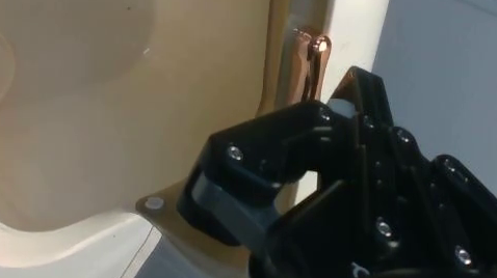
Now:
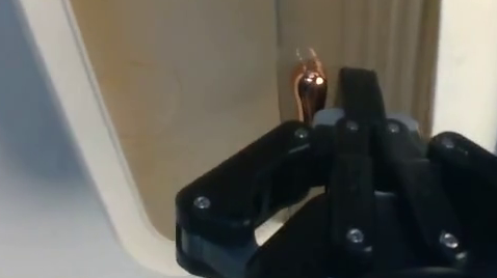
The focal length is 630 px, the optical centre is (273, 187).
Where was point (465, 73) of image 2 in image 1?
[344, 58]
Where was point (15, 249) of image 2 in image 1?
out of view
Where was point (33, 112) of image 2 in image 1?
out of view
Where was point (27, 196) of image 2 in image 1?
out of view
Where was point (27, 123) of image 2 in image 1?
out of view
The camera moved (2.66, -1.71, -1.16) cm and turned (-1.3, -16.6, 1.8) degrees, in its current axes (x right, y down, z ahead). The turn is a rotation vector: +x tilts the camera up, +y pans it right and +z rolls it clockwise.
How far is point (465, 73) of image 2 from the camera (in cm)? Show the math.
In image 1: (344, 58)
Lens distortion: small
Corrected for the turn = (344, 58) rotated by (1.3, 16.6, -1.8) degrees = (537, 27)
Parallax in x = 537 - 465 = 72 px
Pixels from centre = 537 - 273 = 264 px
Depth = (focal length * move right - pixels from centre * move ahead) / parallax = (630 * 2.66 - 264 * (-1.16)) / 72 = (1675.8 - (-306.24)) / 72 = 1982.04 / 72 = 27.5 cm
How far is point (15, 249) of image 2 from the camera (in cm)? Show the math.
In image 1: out of view, so can't triangulate
Estimated depth ≈ 50.0 cm
